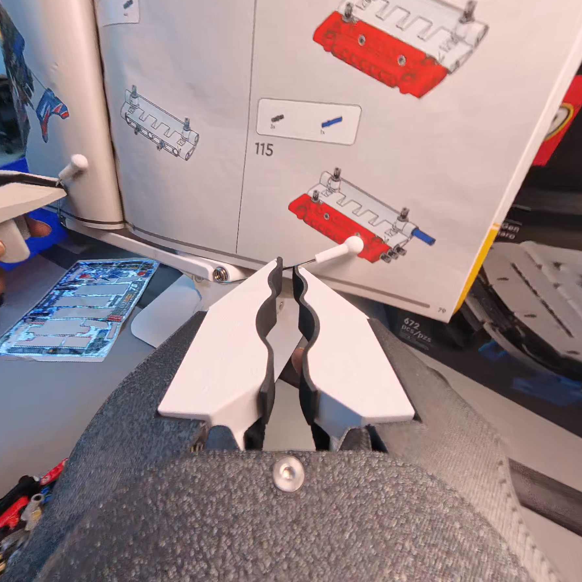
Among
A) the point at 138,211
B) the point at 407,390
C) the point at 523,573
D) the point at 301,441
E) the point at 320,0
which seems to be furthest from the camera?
the point at 301,441

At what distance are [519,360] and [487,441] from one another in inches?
9.02

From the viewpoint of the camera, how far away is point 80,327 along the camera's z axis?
36.2 centimetres

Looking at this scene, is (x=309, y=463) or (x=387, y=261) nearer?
(x=309, y=463)

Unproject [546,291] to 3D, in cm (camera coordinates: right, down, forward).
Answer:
(17.6, 0.0, 18.1)

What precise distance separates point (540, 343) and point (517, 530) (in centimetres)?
22.2

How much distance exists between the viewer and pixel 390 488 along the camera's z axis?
48 millimetres

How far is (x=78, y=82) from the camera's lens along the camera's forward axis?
0.17 meters

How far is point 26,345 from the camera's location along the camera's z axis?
0.35m

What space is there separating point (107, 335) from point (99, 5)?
33.3 cm

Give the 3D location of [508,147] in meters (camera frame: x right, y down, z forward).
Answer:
(0.089, -0.059, 0.108)

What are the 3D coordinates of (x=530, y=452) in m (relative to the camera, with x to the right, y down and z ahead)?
(0.210, 0.141, 0.232)

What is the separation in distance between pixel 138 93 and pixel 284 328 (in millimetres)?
261

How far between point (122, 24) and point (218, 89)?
73mm

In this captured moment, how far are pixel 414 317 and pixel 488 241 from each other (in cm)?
16.9

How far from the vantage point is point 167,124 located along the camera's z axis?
0.16 m

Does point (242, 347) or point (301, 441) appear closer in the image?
point (242, 347)

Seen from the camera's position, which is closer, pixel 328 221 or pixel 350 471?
pixel 350 471

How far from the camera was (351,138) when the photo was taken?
12.9cm

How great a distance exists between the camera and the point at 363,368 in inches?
2.97

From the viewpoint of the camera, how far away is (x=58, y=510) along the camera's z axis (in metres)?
0.05

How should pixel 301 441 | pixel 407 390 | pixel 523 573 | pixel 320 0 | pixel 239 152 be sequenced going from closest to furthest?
pixel 523 573, pixel 407 390, pixel 320 0, pixel 239 152, pixel 301 441

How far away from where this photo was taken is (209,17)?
0.13m
